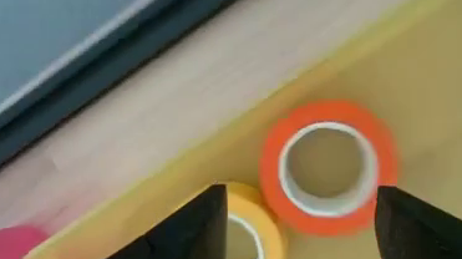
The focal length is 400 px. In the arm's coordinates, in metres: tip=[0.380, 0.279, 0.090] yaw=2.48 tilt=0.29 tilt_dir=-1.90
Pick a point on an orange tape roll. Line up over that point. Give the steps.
Orange tape roll: at (334, 216)
Going straight down, the gripper lands at: (300, 151)
Gap right in the image ≈ 0.015 m
Gap up in the image ≈ -0.025 m
Image right, in the arm's axes = (cos(yaw), sin(yaw)) = (cos(2.48), sin(2.48)) = (-0.789, 0.614)
Image up, in the arm's axes = (-sin(yaw), cos(yaw)) = (-0.614, -0.789)
Move = gap right × image right + gap up × image up = 0.015 × (-0.789, 0.614) + (-0.025) × (-0.614, -0.789) = (0.004, 0.029) m
New position = tip + move = (0.380, 0.279) + (0.004, 0.029) = (0.384, 0.308) m
Distance to move = √(0.004² + 0.029²) = 0.029 m
Lined up before the move (within 0.02 m)? 0.029 ≥ 0.02, so no
